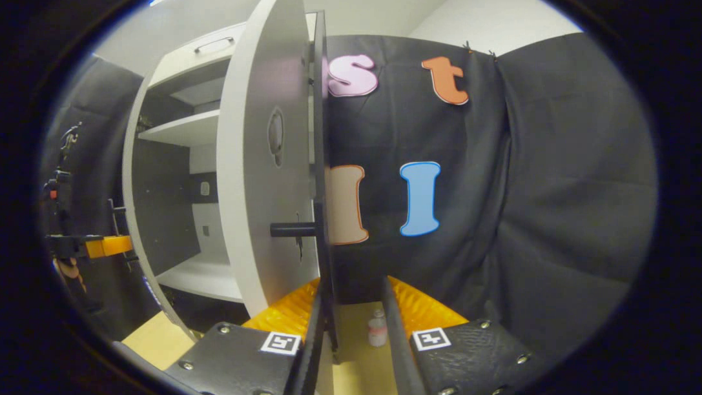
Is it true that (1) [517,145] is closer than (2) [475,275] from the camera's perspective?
Yes

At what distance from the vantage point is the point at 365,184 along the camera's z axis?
47.8 centimetres

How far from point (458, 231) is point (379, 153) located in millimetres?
312

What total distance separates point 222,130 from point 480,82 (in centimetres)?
68.8

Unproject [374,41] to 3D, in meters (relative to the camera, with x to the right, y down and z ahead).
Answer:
(0.071, -0.525, 0.445)

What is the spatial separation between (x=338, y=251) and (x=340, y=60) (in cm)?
56.0

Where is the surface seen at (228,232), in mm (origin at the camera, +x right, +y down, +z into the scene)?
(-63, 20, 93)

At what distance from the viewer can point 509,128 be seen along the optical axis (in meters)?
0.444

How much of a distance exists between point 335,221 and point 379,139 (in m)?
0.242

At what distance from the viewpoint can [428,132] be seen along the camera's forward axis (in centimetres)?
46.6

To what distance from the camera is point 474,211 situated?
0.480 meters

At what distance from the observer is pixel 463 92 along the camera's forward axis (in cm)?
45.2

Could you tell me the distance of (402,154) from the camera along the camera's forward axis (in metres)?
0.474

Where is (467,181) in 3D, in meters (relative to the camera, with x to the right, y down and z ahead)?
(0.301, -0.047, 0.475)

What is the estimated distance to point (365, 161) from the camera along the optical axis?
0.471m

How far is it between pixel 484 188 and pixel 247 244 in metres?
0.555

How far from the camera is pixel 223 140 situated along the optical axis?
3.43 inches

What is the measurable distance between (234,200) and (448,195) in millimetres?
500

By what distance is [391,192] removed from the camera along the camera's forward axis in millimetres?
487
